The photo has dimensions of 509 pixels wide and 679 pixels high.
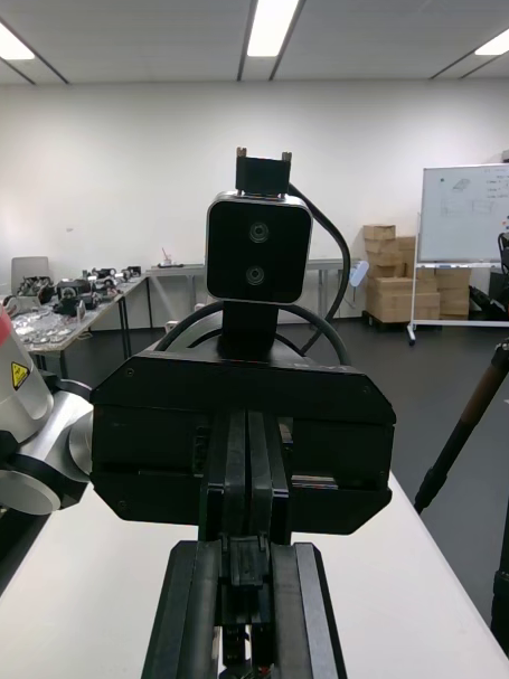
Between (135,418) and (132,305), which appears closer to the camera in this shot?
(135,418)

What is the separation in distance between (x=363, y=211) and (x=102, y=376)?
324.2 centimetres

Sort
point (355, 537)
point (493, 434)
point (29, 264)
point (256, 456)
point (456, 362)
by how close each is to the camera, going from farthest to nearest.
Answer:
point (29, 264), point (456, 362), point (493, 434), point (355, 537), point (256, 456)

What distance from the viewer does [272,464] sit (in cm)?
11.6

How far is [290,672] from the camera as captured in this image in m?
0.067

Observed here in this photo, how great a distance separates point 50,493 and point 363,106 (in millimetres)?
5143

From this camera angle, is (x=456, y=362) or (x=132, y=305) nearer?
(x=456, y=362)

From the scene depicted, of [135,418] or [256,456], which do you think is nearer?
[256,456]

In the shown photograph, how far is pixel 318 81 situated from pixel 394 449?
3880 millimetres

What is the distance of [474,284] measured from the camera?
483.5 centimetres

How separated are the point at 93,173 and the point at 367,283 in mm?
3207

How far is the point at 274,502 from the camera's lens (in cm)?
10.1

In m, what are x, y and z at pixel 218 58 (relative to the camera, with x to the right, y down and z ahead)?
(-0.325, -2.550, 3.971)

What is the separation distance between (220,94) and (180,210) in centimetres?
124.3

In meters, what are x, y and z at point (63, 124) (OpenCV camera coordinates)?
(-1.955, -2.197, 4.454)

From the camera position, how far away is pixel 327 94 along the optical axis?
457.5cm

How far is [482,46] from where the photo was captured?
3.945 metres

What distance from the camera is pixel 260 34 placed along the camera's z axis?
11.404ft

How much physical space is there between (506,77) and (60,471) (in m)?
5.920

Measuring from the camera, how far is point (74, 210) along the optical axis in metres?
4.640

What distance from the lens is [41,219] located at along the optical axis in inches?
182.35

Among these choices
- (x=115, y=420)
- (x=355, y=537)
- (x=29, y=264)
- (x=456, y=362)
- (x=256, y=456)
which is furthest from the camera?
(x=29, y=264)

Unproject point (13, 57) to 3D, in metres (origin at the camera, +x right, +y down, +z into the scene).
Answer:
(-2.065, -2.423, 3.735)
